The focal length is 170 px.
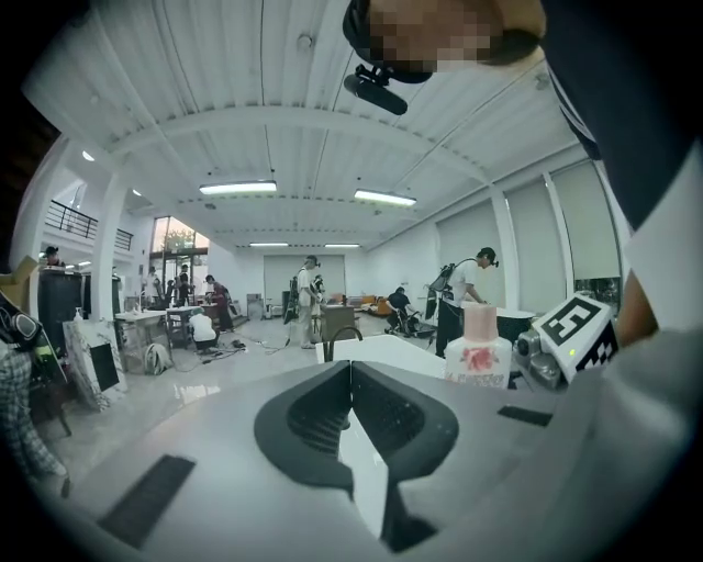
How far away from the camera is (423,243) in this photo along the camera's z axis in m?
4.299

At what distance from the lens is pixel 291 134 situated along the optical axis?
160.8cm

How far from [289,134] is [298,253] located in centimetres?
413.7

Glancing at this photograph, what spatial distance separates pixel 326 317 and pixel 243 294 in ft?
13.813

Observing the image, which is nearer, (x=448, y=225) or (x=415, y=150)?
(x=415, y=150)

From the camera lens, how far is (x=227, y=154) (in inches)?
65.67

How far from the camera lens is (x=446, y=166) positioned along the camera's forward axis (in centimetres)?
222.7

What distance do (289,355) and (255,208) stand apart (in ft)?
10.521

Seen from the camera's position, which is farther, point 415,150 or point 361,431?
point 415,150

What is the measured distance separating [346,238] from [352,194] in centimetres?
226.6

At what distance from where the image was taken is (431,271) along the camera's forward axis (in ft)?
13.425

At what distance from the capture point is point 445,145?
1.827 metres

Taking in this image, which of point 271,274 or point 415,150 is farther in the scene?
point 271,274

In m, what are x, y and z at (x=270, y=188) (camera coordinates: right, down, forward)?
(-1.202, -1.414, 2.203)

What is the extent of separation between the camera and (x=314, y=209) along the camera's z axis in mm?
3743

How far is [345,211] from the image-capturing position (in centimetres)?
394.3

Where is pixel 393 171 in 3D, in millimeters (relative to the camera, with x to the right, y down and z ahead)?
(746, -1874, 2504)

